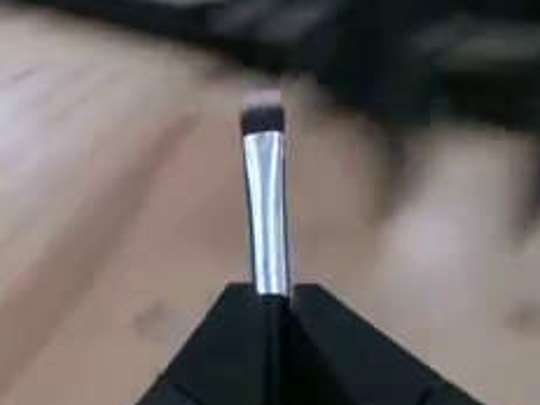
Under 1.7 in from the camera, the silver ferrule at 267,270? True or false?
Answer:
False
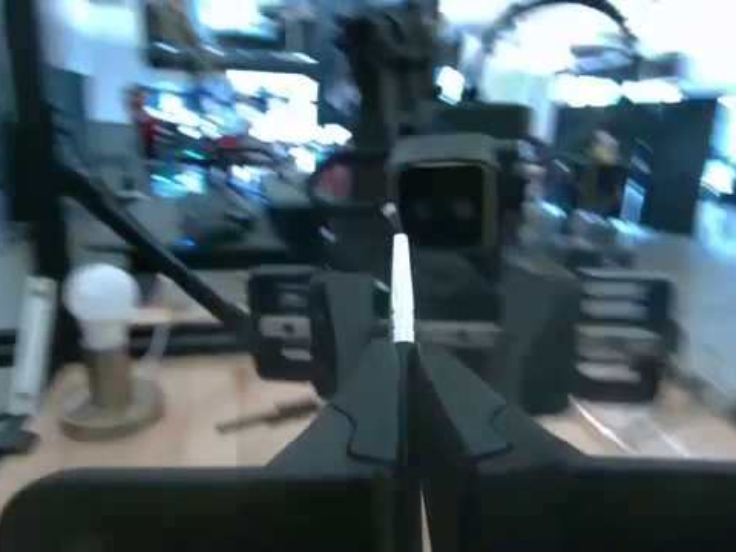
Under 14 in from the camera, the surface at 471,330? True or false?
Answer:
True
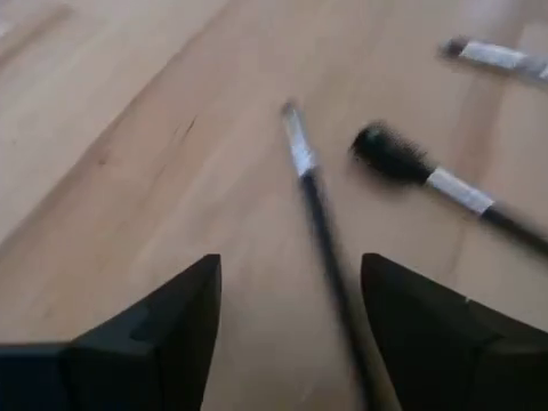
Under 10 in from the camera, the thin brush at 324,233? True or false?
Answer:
True
